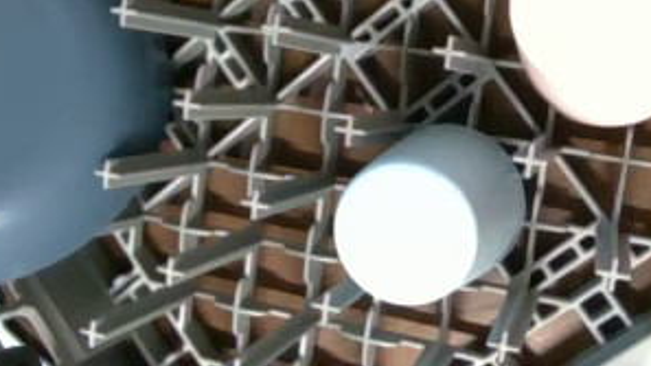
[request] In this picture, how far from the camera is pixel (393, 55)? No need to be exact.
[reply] Approx. 36cm
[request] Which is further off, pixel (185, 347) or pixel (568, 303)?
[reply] Pixel (185, 347)
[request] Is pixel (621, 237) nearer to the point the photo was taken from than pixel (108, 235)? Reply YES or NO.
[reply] YES
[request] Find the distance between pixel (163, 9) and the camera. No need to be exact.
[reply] Approx. 35cm
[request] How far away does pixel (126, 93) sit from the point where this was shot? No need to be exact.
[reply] Approx. 36cm
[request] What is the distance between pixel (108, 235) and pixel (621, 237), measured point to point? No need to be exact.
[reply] Approx. 29cm
